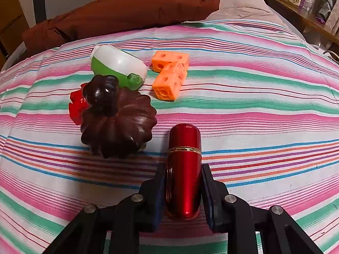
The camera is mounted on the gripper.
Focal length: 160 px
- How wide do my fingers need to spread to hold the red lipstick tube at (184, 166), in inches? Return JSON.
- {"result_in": 1.0}
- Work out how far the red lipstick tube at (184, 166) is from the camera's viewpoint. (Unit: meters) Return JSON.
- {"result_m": 0.104}
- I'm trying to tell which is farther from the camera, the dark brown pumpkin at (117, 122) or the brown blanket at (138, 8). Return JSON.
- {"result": "brown blanket"}
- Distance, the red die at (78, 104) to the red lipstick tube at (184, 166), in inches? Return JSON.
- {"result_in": 4.8}
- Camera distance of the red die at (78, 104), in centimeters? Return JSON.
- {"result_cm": 13.3}
